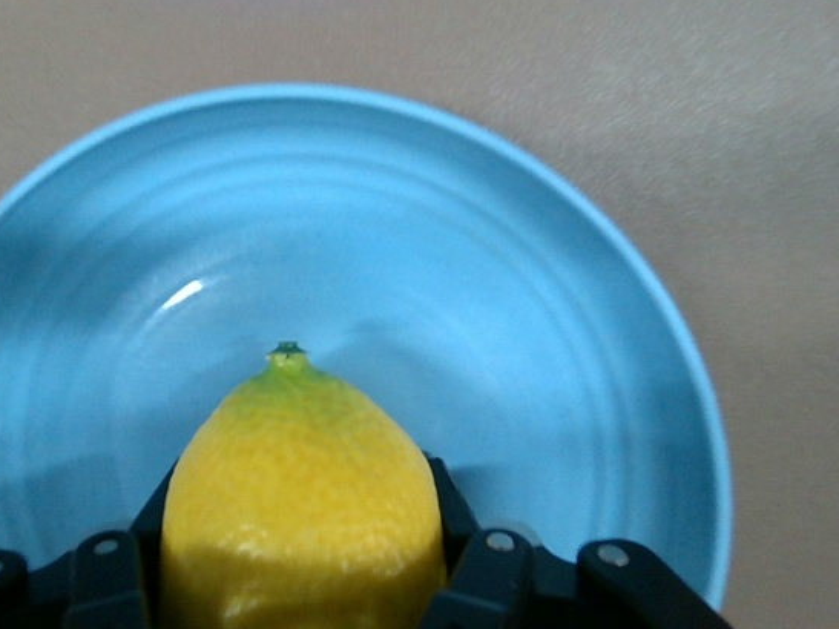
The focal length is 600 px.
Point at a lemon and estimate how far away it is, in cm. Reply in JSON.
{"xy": [302, 514], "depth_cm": 10.3}
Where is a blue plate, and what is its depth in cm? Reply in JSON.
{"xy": [359, 226], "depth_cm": 14.6}
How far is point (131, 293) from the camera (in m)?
0.15
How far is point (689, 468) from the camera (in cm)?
13.4
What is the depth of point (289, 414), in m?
0.12
